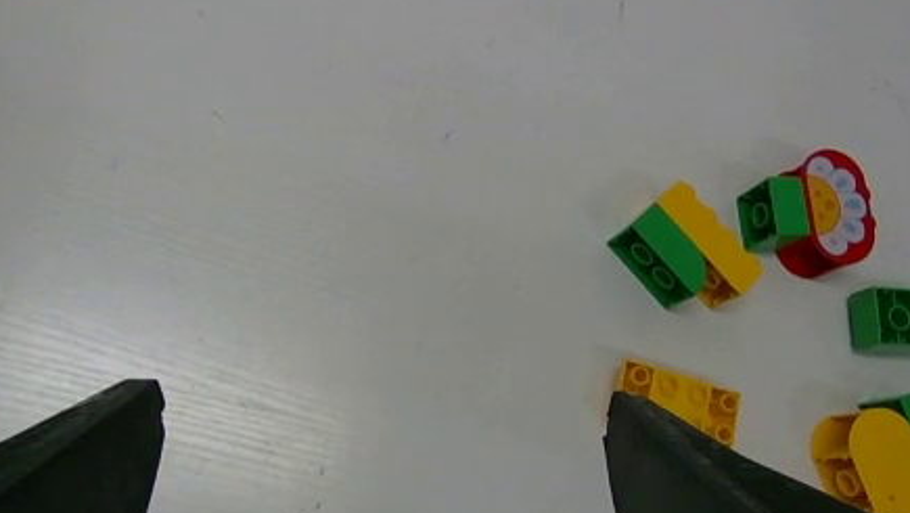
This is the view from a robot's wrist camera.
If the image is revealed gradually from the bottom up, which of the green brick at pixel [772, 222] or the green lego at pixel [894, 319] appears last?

the green brick

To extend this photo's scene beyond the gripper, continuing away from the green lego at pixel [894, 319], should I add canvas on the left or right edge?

left

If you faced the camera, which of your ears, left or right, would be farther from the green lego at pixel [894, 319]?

right

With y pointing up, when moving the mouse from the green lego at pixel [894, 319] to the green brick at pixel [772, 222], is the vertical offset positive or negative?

positive

